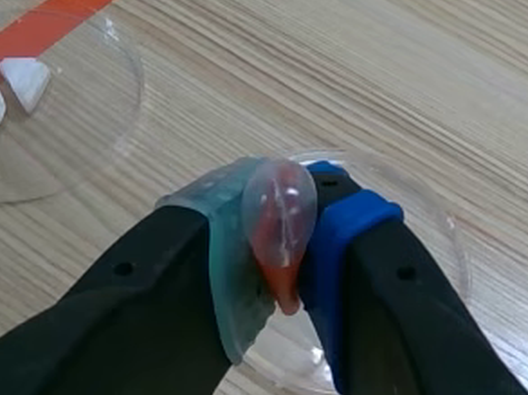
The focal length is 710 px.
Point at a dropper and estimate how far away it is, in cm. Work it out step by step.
Pixel: (280, 211)
Opposite edges: (279, 159), (279, 305)
Size in pixels = 305 - 159 = 146 px
Actual size: about 2.4 cm
Depth = focal length * actual size / size in pixels = 710 * 2.4 / 146 = 11.7 cm
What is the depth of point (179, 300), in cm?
9.7
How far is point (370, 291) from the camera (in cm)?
9.0
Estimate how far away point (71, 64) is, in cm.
27.8
